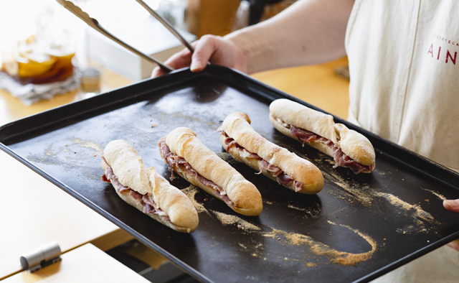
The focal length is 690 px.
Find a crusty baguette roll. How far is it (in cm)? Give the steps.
Location: (269, 155)
Endpoints: (222, 125), (321, 189)
Size in pixels = sqrt((321 - 222)^2 + (189 - 125)^2) = 118 px
Actual size: about 17.0 cm
Distance from the camera = focal length * actual size / size in pixels = 690 * 17.0 / 118 = 99.4 cm
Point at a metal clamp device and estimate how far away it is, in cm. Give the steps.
Location: (41, 257)
Endpoints: (21, 265), (59, 248)
Size in pixels = sqrt((59 - 21)^2 + (265 - 248)^2) = 42 px
Actual size: about 5.7 cm
Distance from the camera = focal length * actual size / size in pixels = 690 * 5.7 / 42 = 93.6 cm
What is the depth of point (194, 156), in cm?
96.9
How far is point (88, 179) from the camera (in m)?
0.94
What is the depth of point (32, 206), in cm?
108.4
